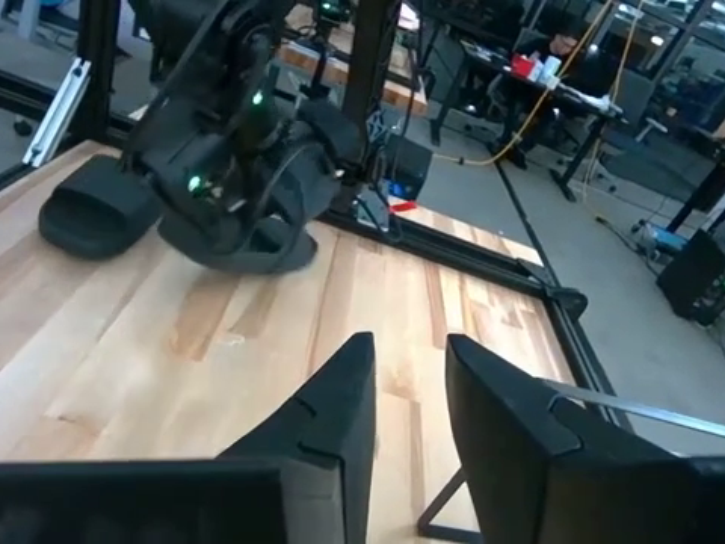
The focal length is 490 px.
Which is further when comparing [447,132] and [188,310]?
[447,132]

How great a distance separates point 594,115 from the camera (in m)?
4.382

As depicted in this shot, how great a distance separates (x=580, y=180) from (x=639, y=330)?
2.386 metres

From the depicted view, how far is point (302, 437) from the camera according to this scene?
2.48 inches

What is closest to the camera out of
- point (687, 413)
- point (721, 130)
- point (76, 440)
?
point (76, 440)

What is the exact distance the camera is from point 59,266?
488 mm

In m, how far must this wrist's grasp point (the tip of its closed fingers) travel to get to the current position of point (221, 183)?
0.326

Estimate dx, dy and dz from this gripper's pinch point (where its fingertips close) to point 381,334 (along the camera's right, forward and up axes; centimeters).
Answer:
(0.9, 47.3, -5.6)

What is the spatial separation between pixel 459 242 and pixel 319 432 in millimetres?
778

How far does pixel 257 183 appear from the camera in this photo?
0.424 m

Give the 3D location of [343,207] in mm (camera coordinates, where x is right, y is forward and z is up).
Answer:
(-28, 752, 98)

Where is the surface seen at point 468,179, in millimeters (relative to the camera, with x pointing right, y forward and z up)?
(860, 3946, 749)

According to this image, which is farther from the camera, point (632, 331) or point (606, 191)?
point (606, 191)

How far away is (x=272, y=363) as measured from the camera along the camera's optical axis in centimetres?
48.7

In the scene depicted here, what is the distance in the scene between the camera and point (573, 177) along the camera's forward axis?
15.906ft

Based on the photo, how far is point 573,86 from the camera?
170.36 inches

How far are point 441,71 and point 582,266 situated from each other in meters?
2.310

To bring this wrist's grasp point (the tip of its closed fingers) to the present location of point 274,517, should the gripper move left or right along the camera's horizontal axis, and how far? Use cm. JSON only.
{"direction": "left", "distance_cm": 2.0}

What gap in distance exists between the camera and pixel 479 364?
0.293 ft

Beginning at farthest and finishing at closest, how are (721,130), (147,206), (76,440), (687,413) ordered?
(721,130) > (687,413) > (147,206) > (76,440)

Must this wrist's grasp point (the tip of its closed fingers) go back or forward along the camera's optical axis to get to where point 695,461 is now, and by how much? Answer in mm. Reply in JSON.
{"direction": "back", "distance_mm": 70}

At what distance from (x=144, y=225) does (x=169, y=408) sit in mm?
228

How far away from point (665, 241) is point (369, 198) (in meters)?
3.993

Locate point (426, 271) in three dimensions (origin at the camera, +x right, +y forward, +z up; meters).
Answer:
(0.097, 0.741, 0.001)

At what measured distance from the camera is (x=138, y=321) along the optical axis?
46.7cm

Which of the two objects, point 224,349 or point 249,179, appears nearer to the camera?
point 249,179

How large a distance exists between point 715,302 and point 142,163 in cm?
375.8
